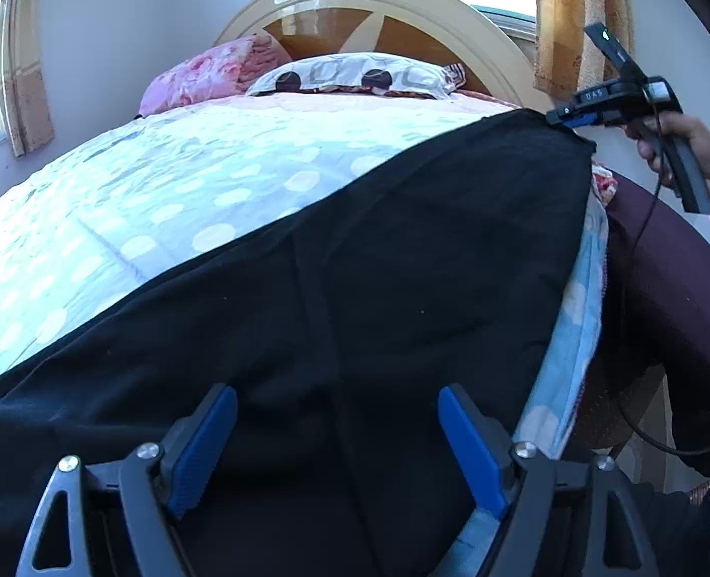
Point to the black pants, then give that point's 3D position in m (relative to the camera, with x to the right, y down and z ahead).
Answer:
(345,283), at (-0.005, -0.002, 0.153)

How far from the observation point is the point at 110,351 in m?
0.113

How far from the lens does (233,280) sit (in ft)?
0.493

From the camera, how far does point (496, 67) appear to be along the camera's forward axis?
2.419ft

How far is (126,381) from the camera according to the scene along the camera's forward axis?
0.103 meters

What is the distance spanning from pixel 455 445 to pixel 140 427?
0.120 m

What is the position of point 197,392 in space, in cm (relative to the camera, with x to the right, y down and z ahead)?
(-6.4, 4.2, 10.8)

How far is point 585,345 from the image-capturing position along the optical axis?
14.2 centimetres

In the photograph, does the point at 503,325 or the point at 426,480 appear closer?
the point at 426,480

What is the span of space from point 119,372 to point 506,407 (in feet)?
0.568

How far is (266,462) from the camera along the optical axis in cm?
9.2

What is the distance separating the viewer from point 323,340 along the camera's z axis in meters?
0.130

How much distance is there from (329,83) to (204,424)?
88.5 centimetres

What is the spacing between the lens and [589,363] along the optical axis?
135 mm

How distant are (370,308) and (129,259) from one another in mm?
171

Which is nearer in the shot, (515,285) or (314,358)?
(314,358)

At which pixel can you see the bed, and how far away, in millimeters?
[153,197], 251 millimeters

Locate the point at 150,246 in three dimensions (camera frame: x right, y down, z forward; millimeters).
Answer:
(-145, -32, 184)

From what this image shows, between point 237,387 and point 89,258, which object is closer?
point 237,387
